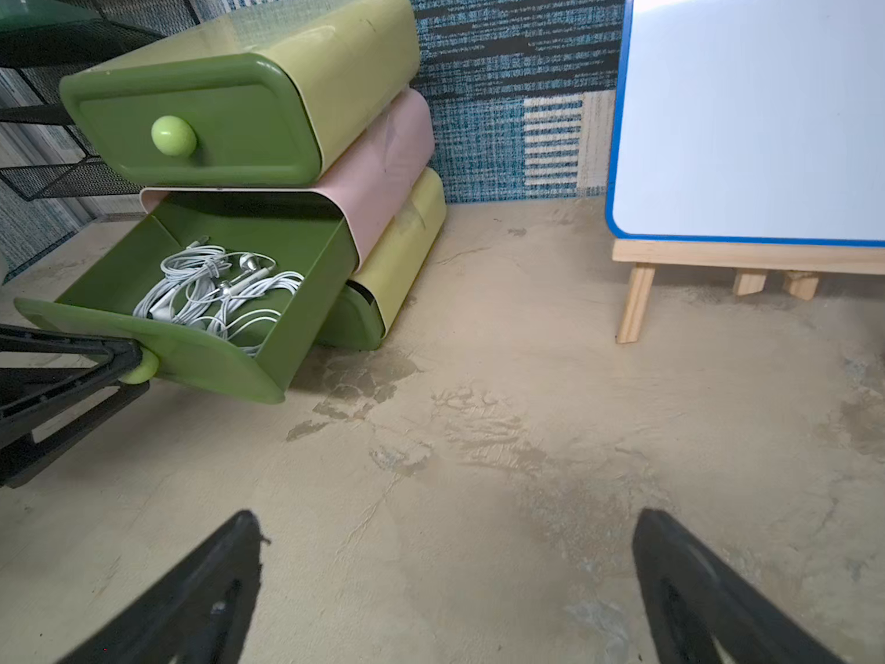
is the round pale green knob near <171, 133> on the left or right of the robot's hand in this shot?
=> Left
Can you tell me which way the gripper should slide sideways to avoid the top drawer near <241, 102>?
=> Right
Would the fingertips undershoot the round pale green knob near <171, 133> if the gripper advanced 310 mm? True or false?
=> False
